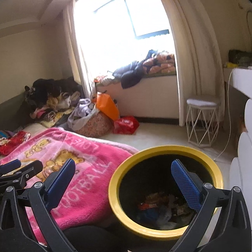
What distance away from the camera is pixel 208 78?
93.9 cm

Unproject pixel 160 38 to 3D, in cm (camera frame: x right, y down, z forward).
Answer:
(61.9, -154.0, 160.5)

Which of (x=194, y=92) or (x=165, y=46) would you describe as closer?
(x=194, y=92)

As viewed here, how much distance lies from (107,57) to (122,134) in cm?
172.1

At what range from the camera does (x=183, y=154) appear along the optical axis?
314mm

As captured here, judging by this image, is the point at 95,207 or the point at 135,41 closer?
the point at 95,207

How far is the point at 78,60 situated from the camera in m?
1.65

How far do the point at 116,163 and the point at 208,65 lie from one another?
1244 mm

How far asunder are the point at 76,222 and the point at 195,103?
1064 mm

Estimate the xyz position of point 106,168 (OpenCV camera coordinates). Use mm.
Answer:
(-61, 133, 348)

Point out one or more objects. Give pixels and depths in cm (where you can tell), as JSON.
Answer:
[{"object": "orange bag", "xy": [107, 105], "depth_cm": 160.7}, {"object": "white wire stool", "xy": [202, 119]}, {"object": "pink teddy-bear blanket", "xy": [78, 155], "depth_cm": 45.0}, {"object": "red bag", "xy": [126, 123], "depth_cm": 160.1}]

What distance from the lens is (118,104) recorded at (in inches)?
72.47

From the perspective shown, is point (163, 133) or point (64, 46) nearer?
point (163, 133)

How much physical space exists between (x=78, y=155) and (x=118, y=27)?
2.58m

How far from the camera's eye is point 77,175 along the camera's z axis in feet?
1.11

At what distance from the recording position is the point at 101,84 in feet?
6.10

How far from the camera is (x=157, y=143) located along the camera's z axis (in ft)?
4.06

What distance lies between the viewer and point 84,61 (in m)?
1.69
